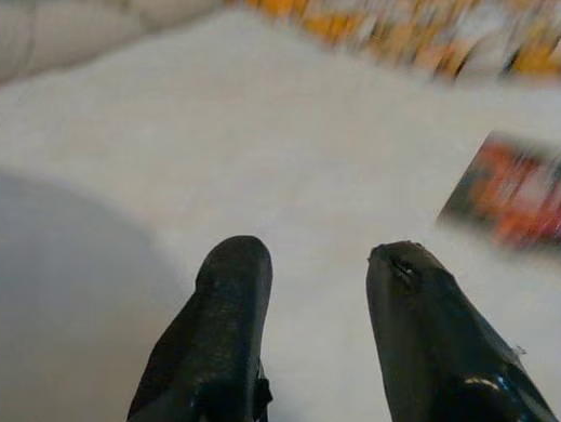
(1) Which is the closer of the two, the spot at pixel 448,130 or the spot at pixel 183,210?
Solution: spot at pixel 183,210
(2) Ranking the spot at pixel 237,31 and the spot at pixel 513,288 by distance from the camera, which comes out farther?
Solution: spot at pixel 237,31
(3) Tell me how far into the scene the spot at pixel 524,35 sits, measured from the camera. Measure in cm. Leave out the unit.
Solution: 61.2
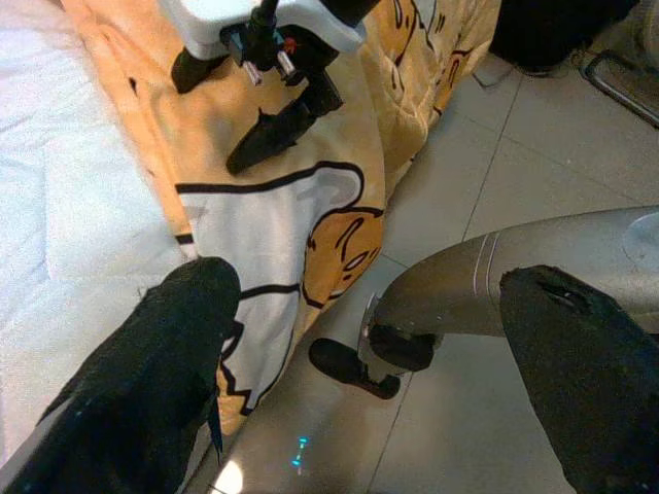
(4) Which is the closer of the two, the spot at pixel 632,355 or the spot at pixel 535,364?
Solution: spot at pixel 632,355
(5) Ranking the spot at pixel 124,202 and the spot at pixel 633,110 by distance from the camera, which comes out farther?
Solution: spot at pixel 633,110
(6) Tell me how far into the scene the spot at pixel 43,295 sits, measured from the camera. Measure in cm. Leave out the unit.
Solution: 20.1
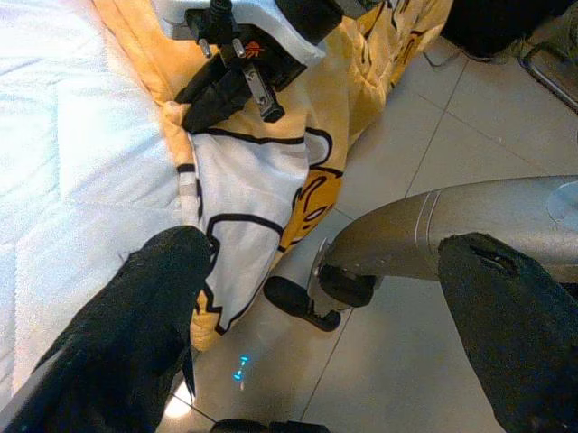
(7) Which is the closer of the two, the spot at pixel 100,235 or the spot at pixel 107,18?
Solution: spot at pixel 100,235
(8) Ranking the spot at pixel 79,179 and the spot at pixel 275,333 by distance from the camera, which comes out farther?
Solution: spot at pixel 275,333
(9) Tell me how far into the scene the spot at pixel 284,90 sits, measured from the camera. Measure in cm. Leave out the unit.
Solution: 27.5
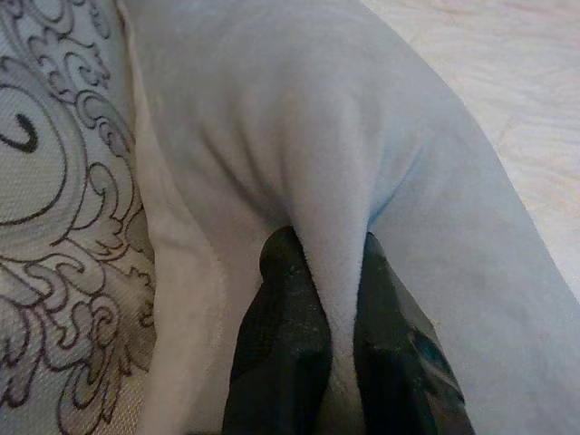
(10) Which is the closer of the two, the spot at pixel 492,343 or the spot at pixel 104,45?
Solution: spot at pixel 492,343
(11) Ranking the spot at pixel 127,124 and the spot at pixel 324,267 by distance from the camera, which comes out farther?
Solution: spot at pixel 127,124
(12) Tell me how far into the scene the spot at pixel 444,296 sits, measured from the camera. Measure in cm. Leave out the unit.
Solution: 10.3
